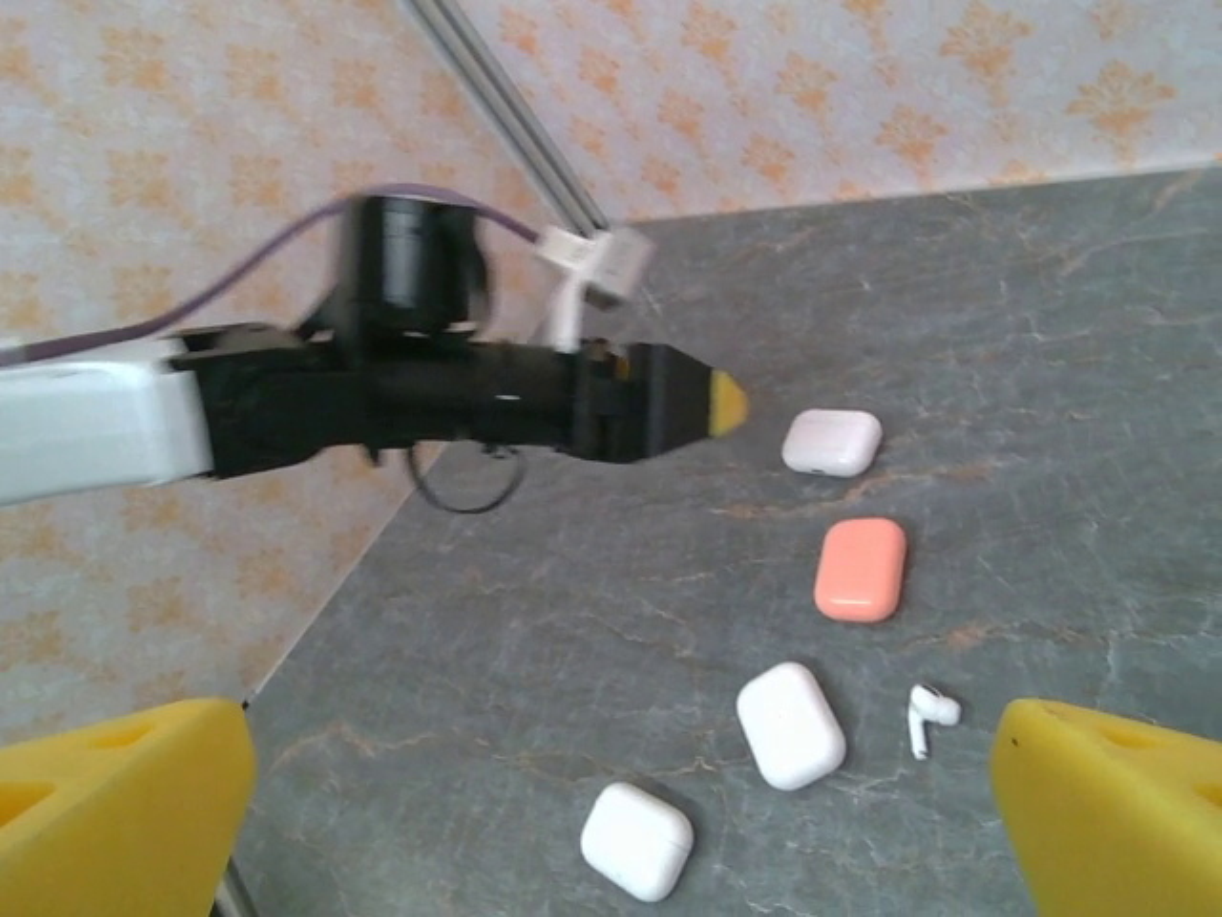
Which side of the white charging case located at (833, 444) would you tap to send it away from the middle of the picture, right or left?
1) left
2) right
1
Assuming x increases rightward, does the white charging case located at (833, 444) have a smaller x-coordinate than the image's centre pixel?
1) no
2) yes
1
With the camera held level facing south, which way from centre lies the white earbud located at (927, 705), west or east?
1) east
2) west
2
